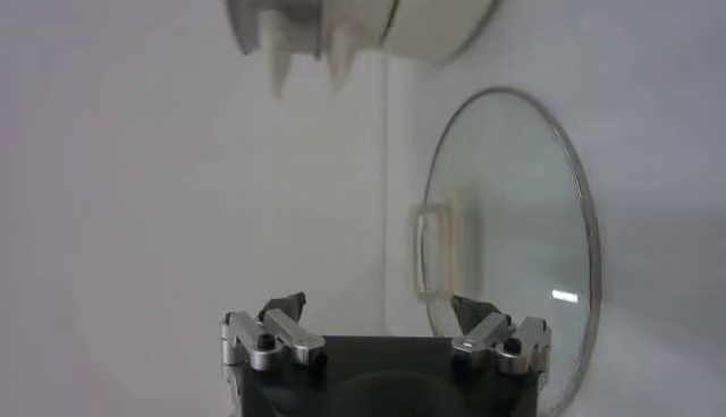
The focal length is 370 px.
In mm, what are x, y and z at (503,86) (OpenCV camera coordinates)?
(116, -103, 312)

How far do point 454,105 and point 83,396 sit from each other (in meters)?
0.749

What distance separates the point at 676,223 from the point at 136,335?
73.8 cm

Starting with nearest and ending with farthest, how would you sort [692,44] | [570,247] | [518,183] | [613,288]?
1. [692,44]
2. [613,288]
3. [570,247]
4. [518,183]

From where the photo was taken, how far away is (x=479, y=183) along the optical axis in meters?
0.353

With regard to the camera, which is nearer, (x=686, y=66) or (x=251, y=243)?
(x=686, y=66)

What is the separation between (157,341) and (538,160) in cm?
66.3

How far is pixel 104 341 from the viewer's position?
0.626 m

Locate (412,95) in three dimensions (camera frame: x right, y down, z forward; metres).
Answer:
(0.067, -0.161, 0.526)

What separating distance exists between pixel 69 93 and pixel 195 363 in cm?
49.7

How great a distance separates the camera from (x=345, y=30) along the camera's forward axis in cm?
30.6

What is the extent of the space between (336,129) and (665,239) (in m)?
0.556

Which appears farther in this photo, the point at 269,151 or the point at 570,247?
the point at 269,151

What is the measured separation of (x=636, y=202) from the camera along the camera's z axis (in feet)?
0.649

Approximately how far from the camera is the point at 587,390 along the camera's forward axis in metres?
0.232

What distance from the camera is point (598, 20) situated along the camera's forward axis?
219 mm

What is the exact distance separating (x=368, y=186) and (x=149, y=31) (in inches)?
17.82

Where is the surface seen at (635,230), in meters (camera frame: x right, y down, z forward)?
(0.146, 0.011, 0.199)

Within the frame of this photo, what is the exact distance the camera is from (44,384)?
2.021 feet

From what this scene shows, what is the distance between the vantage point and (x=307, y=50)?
33.0cm

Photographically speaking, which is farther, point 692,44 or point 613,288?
point 613,288

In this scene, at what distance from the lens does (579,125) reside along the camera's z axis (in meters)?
0.235

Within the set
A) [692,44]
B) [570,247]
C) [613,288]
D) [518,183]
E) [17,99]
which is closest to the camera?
[692,44]
